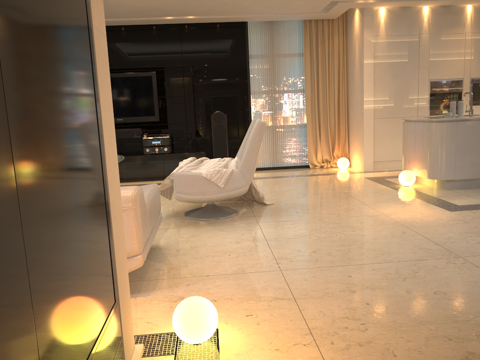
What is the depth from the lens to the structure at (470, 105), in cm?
547.5
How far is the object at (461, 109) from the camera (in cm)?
539.8
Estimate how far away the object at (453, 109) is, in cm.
539.1
